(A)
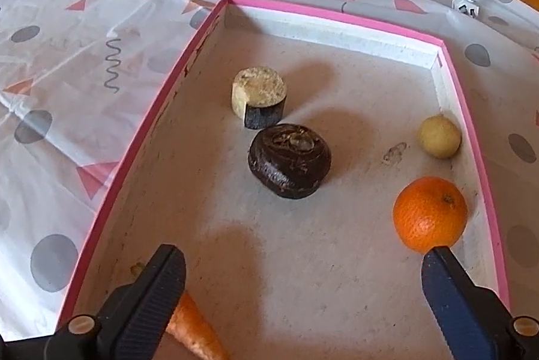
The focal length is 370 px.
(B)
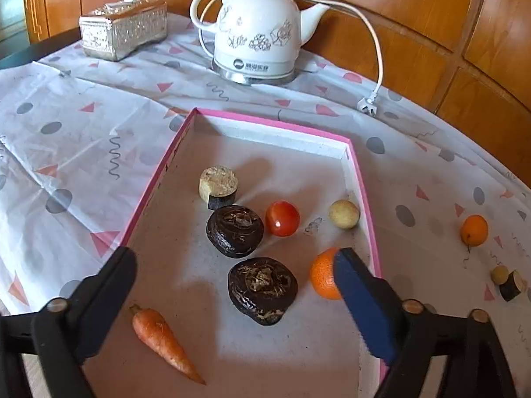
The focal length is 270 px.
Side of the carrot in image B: left.
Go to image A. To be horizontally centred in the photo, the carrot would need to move right.
